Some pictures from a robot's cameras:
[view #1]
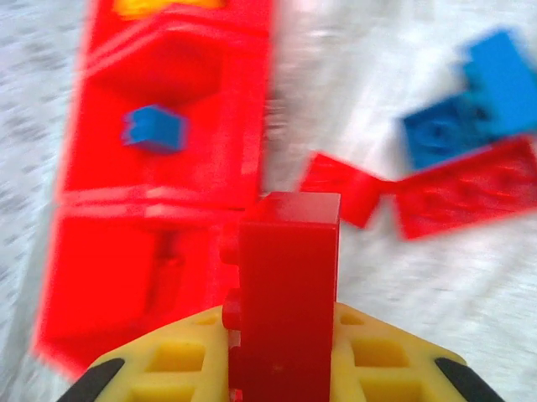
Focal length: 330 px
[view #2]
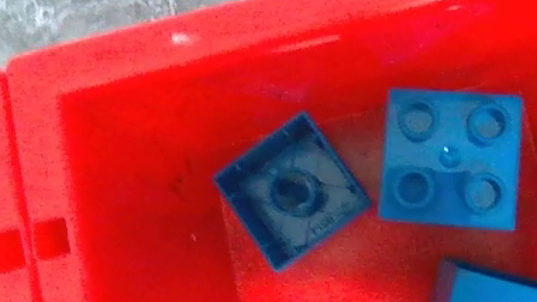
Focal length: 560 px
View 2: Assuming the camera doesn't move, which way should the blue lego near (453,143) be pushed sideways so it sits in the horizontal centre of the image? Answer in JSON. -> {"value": "left"}
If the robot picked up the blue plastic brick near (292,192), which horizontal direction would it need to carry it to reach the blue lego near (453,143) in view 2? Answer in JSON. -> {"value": "right"}
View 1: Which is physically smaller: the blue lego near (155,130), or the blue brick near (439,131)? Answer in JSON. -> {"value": "blue brick"}
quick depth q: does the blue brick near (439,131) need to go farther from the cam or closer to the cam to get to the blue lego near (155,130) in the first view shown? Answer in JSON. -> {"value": "farther"}
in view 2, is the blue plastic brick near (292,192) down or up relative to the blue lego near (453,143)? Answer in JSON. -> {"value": "down"}
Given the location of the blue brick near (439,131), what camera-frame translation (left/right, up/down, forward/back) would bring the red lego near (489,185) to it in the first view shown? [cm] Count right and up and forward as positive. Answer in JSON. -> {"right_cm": -1.5, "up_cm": 2.7, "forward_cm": 1.5}
